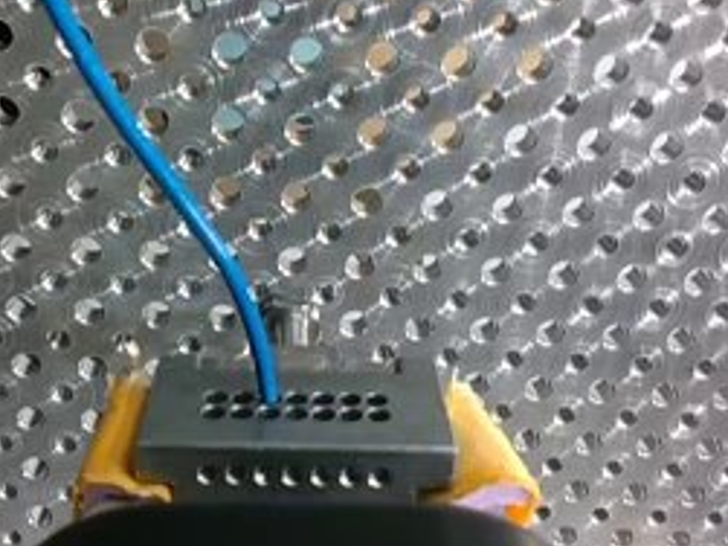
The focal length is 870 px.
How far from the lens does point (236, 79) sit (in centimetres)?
23.0

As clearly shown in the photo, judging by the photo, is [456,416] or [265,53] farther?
[265,53]

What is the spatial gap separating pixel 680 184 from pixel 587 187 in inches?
1.02

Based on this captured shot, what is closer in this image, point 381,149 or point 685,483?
point 381,149

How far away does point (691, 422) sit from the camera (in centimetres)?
29.4

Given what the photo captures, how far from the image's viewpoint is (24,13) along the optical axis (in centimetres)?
21.7

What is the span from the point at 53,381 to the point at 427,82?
0.145 metres

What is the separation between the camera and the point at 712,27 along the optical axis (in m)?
0.237

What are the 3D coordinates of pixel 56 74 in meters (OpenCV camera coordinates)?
(-0.081, -0.052, 0.225)

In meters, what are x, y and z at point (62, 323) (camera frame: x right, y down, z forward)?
(-0.091, 0.015, 0.257)

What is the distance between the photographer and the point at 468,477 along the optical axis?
0.113 metres

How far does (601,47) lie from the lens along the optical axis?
23.6 centimetres

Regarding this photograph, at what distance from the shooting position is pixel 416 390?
4.68 inches

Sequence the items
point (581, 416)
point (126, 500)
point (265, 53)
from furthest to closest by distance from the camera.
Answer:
1. point (581, 416)
2. point (265, 53)
3. point (126, 500)

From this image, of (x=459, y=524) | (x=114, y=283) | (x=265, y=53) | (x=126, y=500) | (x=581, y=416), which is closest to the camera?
(x=459, y=524)

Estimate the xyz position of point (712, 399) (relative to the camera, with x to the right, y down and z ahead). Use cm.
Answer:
(11.0, 4.0, 29.0)

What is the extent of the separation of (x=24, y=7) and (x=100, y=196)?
0.053m

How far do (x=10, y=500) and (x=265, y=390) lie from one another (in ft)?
0.687

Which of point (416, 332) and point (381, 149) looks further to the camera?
point (416, 332)

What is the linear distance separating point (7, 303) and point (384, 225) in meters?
0.114

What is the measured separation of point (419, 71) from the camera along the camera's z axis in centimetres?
23.4

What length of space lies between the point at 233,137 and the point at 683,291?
0.141 meters

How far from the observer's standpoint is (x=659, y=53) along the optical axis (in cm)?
23.9
